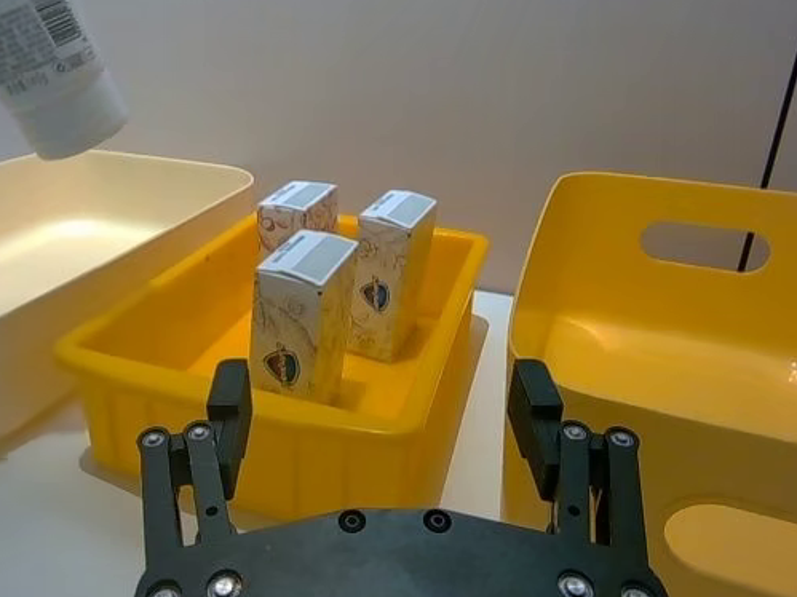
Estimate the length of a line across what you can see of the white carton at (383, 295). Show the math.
True size ≈ 11.0 cm
Opposite edges: (372, 357), (402, 192)
Apparent size = √((402 − 372)² + (357 − 192)²) = 168 px
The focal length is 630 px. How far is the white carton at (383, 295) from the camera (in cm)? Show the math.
Depth = focal length × true size / apparent size = 630 × 11.0 / 168 = 41.2 cm
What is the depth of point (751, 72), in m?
0.412
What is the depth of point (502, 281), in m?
0.529
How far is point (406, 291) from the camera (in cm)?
40.5
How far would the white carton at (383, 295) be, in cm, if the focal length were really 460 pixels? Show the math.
Depth = focal length × true size / apparent size = 460 × 11.0 / 168 = 30.1 cm
